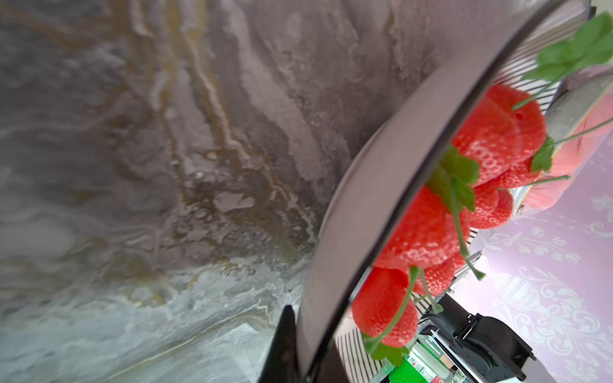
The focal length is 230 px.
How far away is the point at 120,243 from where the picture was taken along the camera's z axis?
7.0 centimetres

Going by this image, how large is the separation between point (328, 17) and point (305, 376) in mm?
103

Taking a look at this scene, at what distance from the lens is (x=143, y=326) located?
0.301 ft

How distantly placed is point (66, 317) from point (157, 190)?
0.05 meters

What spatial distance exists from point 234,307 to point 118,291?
2.22 inches

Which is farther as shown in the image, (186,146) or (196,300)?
(196,300)

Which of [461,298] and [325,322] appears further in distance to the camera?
[461,298]

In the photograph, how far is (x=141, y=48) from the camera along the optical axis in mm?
51

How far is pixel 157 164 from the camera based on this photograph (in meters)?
0.07

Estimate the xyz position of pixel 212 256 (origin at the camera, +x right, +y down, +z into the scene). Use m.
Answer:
(-0.039, 0.025, 0.094)

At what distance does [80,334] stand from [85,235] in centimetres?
4.1

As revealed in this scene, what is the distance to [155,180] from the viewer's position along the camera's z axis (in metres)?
0.07

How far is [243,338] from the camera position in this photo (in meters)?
0.14

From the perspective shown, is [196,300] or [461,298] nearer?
[196,300]

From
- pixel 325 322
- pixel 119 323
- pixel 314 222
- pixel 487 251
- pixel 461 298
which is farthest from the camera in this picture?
pixel 461 298

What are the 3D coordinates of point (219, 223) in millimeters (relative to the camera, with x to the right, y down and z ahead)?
(-34, 12, 88)

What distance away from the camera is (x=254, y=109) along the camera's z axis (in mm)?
73

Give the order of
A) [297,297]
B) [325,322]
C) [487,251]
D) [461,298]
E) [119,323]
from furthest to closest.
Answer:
[461,298]
[487,251]
[297,297]
[119,323]
[325,322]

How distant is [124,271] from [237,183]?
0.151 feet

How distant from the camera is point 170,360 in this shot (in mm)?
112

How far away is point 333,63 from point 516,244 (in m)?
0.81

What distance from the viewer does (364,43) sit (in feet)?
0.28

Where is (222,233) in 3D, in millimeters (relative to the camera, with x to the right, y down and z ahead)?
(-34, 16, 91)
